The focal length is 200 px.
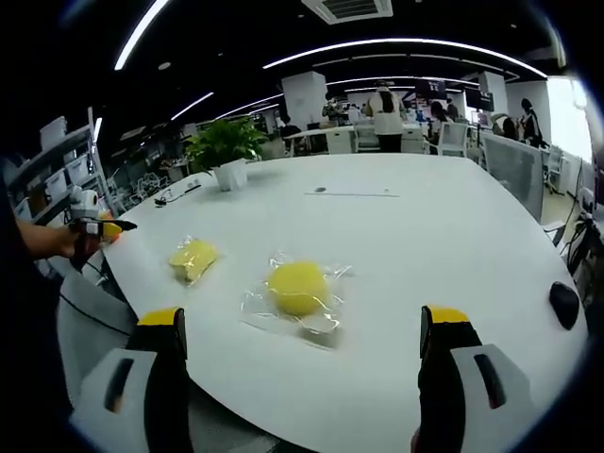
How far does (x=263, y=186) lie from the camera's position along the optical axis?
2.654ft

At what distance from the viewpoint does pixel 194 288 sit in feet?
1.09

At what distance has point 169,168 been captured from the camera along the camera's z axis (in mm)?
4815

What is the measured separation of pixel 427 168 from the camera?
0.69 meters

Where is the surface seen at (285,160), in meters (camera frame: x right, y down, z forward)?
(-0.114, -0.396, 1.220)

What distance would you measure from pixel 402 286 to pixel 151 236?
817mm

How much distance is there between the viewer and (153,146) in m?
4.30

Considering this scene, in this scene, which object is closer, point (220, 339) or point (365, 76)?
point (220, 339)

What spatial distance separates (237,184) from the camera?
2.800 feet

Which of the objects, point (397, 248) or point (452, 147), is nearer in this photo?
point (397, 248)

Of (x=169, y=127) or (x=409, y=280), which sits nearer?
(x=409, y=280)

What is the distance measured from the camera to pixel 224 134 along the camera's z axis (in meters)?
0.73

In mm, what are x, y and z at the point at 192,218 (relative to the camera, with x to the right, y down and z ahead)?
(-412, -18, 663)

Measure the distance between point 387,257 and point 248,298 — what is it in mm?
243

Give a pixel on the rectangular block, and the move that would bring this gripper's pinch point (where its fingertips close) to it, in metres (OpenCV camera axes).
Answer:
(192, 257), offset (-0.240, 0.015, 0.236)

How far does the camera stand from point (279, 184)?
78.9cm

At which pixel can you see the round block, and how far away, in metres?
[298,287], 0.253 metres

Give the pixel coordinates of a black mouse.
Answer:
[563, 305]

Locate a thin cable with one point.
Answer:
(350, 194)

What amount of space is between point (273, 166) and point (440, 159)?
929mm

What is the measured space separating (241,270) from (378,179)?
1.750 ft
